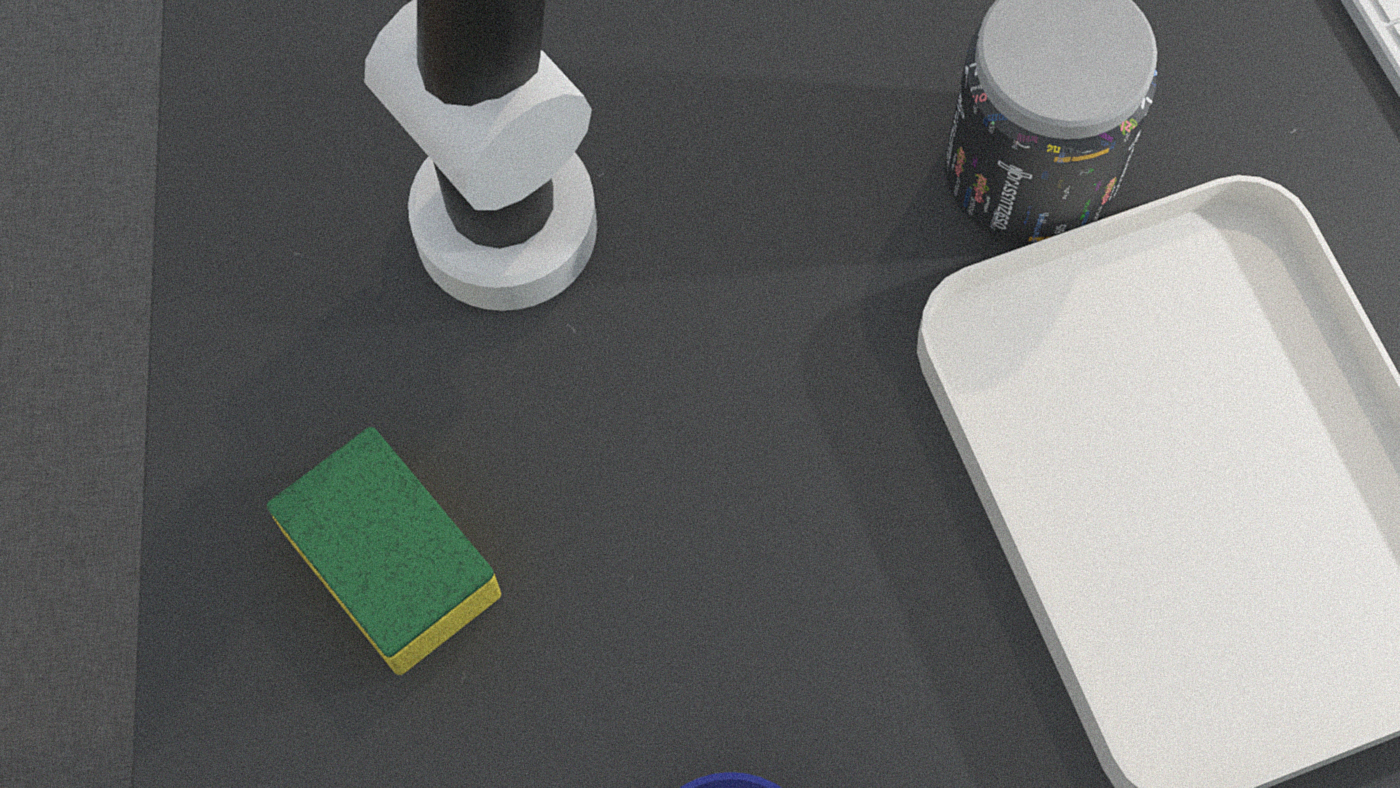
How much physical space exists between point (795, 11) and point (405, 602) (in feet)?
1.266

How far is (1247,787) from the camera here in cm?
88.9

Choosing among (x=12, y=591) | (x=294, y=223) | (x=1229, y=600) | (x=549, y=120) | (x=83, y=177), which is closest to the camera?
(x=549, y=120)

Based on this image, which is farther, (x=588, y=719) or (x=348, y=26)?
(x=348, y=26)

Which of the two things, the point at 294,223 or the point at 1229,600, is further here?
the point at 294,223

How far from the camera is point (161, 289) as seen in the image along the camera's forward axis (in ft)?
3.326

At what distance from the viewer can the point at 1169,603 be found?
944 millimetres

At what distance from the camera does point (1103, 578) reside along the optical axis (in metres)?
0.949

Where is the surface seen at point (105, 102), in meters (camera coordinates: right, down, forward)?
(-0.587, -0.288, 1.987)

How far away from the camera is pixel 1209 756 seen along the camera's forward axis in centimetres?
91.7

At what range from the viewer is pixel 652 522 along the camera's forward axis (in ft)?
3.166

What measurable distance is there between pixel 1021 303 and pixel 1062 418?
0.064 meters

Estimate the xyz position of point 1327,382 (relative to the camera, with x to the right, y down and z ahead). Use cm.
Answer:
(30.8, -0.6, 98.6)

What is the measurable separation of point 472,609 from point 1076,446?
30.0 centimetres

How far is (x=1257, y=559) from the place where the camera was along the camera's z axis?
3.123 ft

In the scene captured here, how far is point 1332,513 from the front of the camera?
960mm

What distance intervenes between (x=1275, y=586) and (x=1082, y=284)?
0.578 ft

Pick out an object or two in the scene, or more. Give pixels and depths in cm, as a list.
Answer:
- jar [1049,114]: 90.9 cm
